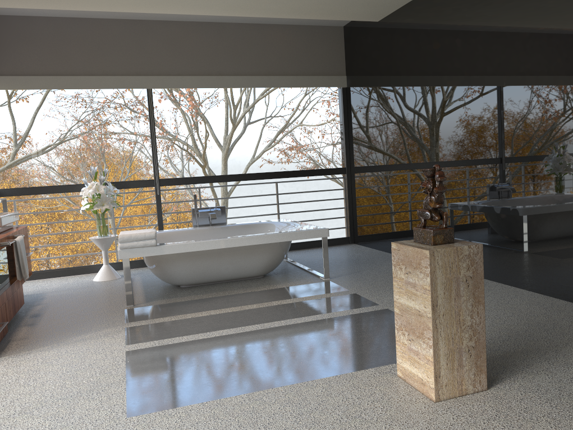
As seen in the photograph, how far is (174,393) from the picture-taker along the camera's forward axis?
2532 millimetres

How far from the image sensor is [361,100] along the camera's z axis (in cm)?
647

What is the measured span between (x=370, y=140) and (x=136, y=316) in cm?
371

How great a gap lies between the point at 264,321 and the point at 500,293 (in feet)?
6.30

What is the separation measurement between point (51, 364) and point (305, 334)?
158cm

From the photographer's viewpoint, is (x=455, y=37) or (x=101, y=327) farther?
(x=455, y=37)

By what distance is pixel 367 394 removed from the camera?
238 centimetres

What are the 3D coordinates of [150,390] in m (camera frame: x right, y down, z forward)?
(-0.70, 0.91, 2.58)

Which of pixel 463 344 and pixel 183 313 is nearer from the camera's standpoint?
pixel 463 344

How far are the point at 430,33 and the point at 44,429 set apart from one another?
4.62 meters

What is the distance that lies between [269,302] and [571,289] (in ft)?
7.54

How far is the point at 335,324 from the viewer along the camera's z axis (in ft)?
11.4

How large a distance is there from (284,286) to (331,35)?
3.76 m

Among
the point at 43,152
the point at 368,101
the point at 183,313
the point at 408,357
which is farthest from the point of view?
the point at 43,152

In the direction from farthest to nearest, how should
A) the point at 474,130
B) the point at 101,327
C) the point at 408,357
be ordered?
the point at 474,130, the point at 101,327, the point at 408,357

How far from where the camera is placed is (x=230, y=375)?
2714 millimetres

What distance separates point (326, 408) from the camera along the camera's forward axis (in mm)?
2274

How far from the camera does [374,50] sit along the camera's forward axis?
238 inches

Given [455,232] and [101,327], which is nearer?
[101,327]

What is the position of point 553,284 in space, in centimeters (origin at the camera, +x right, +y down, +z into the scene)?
(202, 53, 378)

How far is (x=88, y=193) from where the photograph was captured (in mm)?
5462

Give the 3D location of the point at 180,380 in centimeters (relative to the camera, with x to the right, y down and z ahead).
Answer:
(-57, 89, 269)

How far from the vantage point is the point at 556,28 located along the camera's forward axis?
355 centimetres
